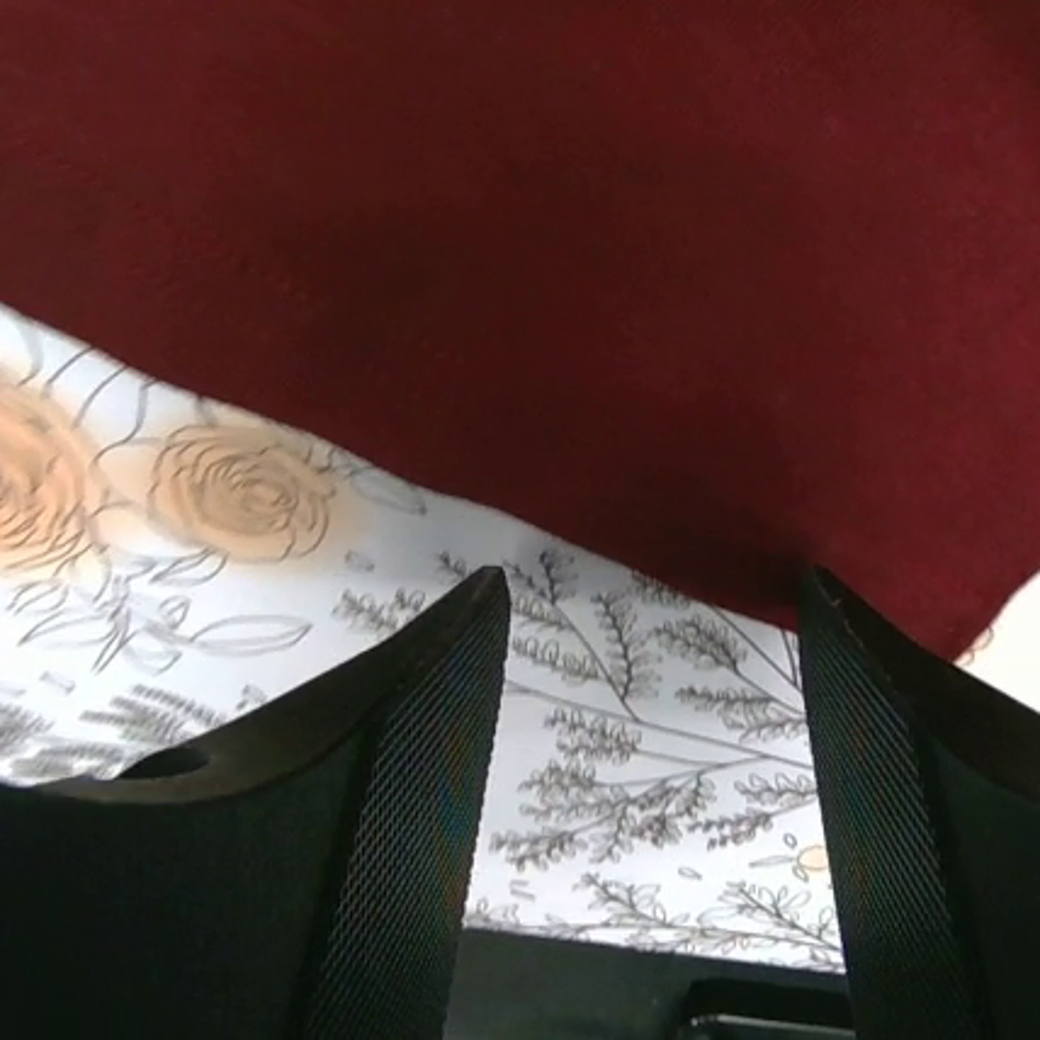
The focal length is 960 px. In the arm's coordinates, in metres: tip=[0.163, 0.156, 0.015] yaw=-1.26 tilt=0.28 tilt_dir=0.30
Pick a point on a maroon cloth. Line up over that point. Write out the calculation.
Maroon cloth: pixel (737, 227)
Going straight down, the gripper lands at: (650, 569)
Gap right in the image ~ 0.011 m
Gap up in the image ~ 0.057 m
Image right, in the arm's axes = (cos(yaw), sin(yaw)) = (cos(-1.26), sin(-1.26)) = (0.306, -0.952)
Image up, in the arm's axes = (-sin(yaw), cos(yaw)) = (0.952, 0.306)
Move = gap right * image right + gap up * image up = 0.011 * (0.306, -0.952) + 0.057 * (0.952, 0.306) = (0.058, 0.007) m
New position = tip + move = (0.163, 0.156) + (0.058, 0.007) = (0.221, 0.163) m
Distance to move = sqrt(0.058**2 + 0.007**2) = 0.058 m
Lined up already (within 0.02 m)? 0.058 >= 0.02, so no
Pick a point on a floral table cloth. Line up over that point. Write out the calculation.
Floral table cloth: pixel (127, 560)
Going straight down, the gripper lands at: (650, 569)
Gap right in the image ~ -0.084 m
Gap up in the image ~ 0.002 m
Image right, in the arm's axes = (cos(yaw), sin(yaw)) = (cos(-1.26), sin(-1.26)) = (0.306, -0.952)
Image up, in the arm's axes = (-sin(yaw), cos(yaw)) = (0.952, 0.306)
Move = gap right * image right + gap up * image up = -0.084 * (0.306, -0.952) + 0.002 * (0.952, 0.306) = (-0.024, 0.081) m
New position = tip + move = (0.163, 0.156) + (-0.024, 0.081) = (0.139, 0.237) m
Distance to move = sqrt((-0.024)**2 + 0.081**2) = 0.084 m
Lined up already (within 0.02 m)? 0.084 >= 0.02, so no
